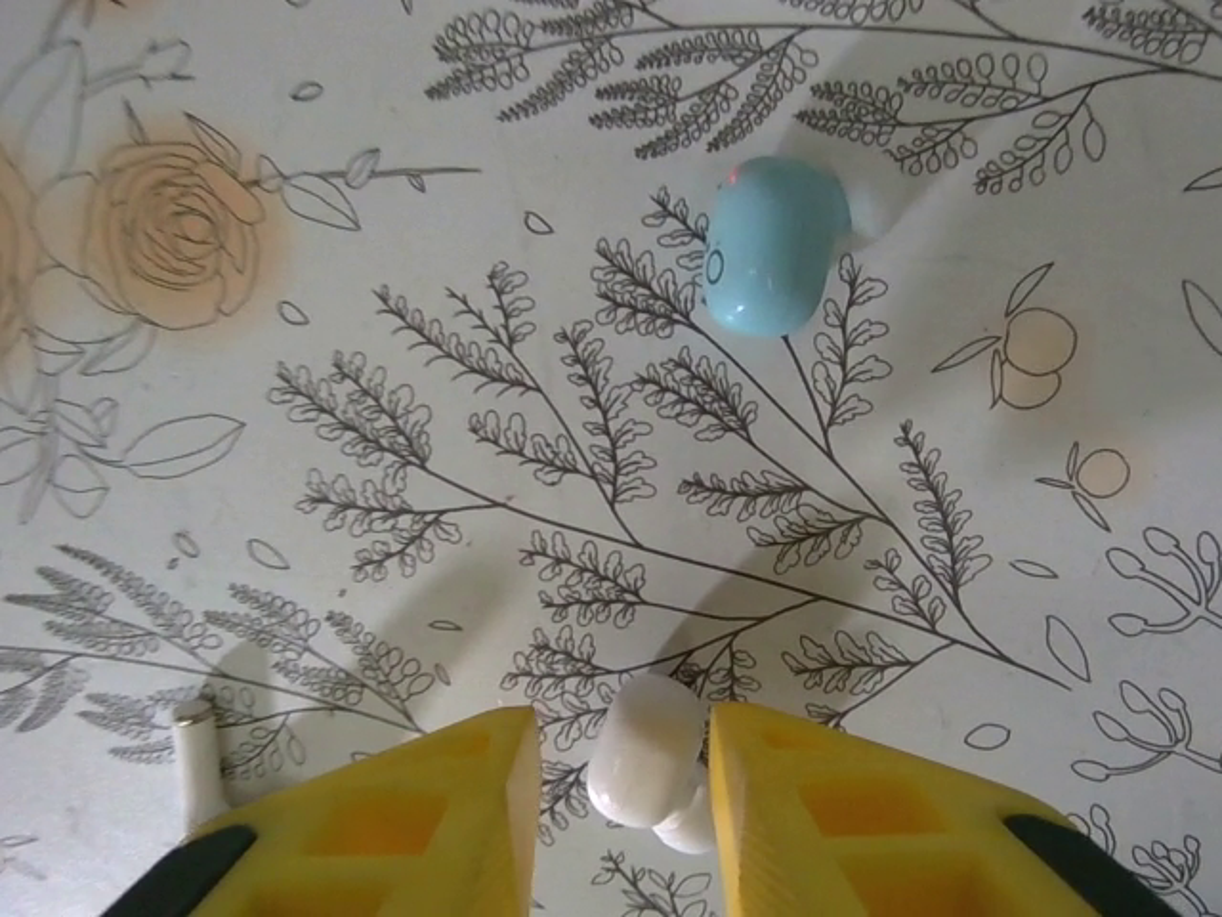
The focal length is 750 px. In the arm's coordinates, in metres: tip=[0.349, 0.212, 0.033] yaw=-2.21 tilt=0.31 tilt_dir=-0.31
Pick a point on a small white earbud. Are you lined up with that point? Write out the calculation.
Small white earbud: at (653, 742)
Where the gripper would land: (630, 718)
Gap right in the image ~ 0.003 m
Gap up in the image ~ -0.003 m
Image right, in the arm's axes = (cos(yaw), sin(yaw)) = (cos(-2.21), sin(-2.21)) = (-0.597, -0.803)
Image up, in the arm's axes = (-sin(yaw), cos(yaw)) = (0.803, -0.597)
Move = gap right * image right + gap up * image up = 0.003 * (-0.597, -0.803) + (-0.003) * (0.803, -0.597) = (-0.004, -0.001) m
Target = tip + move = (0.349, 0.212) + (-0.004, -0.001) = (0.345, 0.211) m
Distance to move = sqrt((-0.004)**2 + (-0.001)**2) = 0.004 m
Lined up (within 0.02 m)? 0.004 < 0.02, so yes
